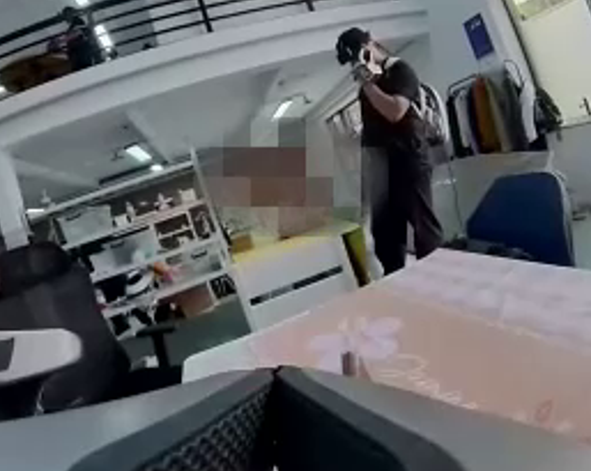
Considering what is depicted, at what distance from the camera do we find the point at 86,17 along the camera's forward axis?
10.329 feet

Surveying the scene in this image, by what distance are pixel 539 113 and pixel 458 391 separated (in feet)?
10.891

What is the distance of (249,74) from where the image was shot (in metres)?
3.583

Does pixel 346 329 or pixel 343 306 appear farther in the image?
pixel 343 306

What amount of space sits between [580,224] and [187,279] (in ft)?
12.754

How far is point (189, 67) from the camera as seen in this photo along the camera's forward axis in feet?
10.547

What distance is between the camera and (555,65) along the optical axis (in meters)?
2.822

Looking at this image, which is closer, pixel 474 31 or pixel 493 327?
pixel 493 327

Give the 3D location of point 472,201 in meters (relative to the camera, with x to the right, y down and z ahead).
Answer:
(1.621, -0.292, 2.983)

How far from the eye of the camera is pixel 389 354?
53.6 cm

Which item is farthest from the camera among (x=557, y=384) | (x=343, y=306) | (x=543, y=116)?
(x=543, y=116)

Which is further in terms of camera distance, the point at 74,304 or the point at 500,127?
the point at 500,127

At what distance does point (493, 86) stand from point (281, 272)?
3.309 m

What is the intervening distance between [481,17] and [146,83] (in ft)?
12.008

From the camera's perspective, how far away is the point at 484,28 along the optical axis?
10.231ft

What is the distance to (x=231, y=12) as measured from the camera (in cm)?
349.3

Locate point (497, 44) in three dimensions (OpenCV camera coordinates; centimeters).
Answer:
(217.2, -196.5, 306.0)

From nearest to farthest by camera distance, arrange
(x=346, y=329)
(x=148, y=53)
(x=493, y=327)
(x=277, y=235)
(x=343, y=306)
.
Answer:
(x=493, y=327) < (x=346, y=329) < (x=343, y=306) < (x=277, y=235) < (x=148, y=53)

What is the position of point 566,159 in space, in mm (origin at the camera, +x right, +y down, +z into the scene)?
(2511, -642, 2705)

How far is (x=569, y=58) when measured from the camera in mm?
2649

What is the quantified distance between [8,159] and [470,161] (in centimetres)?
471.7

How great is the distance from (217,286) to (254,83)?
281.6 cm

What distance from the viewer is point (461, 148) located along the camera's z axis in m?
3.570
